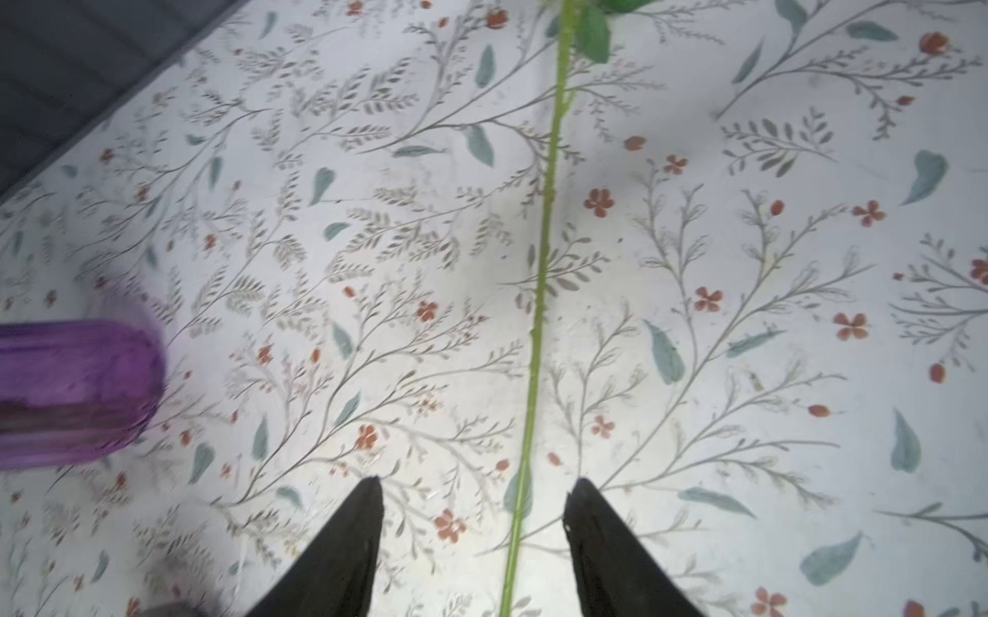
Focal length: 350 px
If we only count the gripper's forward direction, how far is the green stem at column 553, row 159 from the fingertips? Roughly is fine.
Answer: 7 inches
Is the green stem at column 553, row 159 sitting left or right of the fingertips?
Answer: right
